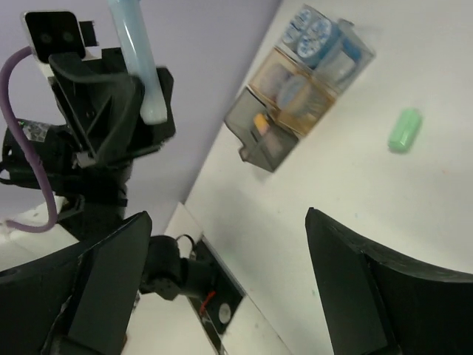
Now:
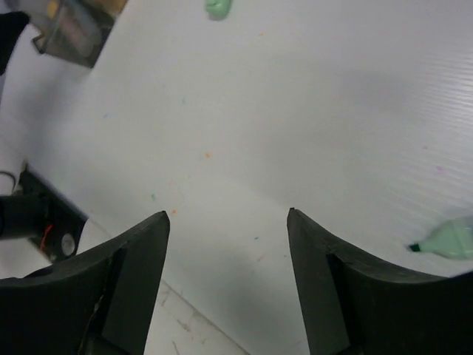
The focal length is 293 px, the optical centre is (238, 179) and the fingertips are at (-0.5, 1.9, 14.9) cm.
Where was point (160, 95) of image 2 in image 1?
[334, 205]
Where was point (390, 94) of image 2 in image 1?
out of view
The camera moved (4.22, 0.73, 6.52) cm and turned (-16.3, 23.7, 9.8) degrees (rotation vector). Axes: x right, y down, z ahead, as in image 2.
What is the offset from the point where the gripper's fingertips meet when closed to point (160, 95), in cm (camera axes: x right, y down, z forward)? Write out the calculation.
Same point in image 1: (334, 205)
Lens distortion: small
Without the rotation = (334, 205) rotated by (16.3, -23.7, -9.8) degrees = (206, 115)
Disparity in x = 206 − 160 = 46 px
Pixels from centre = 206 − 238 = -32 px
Depth = (focal length × move right − pixels from centre × move ahead) ÷ disparity = (293 × 4.22 − (-32) × 6.52) ÷ 46 = (1236.46 − (-208.64)) ÷ 46 = 1445.1 ÷ 46 = 31.4 cm
Right of the camera = (x − centre x) × depth ÷ focal length = (160 − 238) × 31.4 ÷ 293 = -8.4 cm
Down from the camera = (y − centre y) × depth ÷ focal length = (95 − 179) × 31.4 ÷ 293 = -9.0 cm
Offset = (right, down, depth) − fingertips = (-8.4, -9.0, 31.4) − (-0.5, 1.9, 14.9) = (-7.9, -10.9, 16.5) cm
Between the fingers? no
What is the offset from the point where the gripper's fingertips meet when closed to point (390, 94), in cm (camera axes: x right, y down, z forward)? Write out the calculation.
Same point in image 1: out of view, so can't triangulate
Estimated depth ≈ 19.6 cm
Right of the camera ≈ 10.3 cm
Down from the camera ≈ -5.8 cm
Offset = (right, down, depth) − fingertips = (10.3, -5.8, 19.6) − (-0.5, 1.9, 14.9) = (10.8, -7.7, 4.7) cm
Between the fingers? no
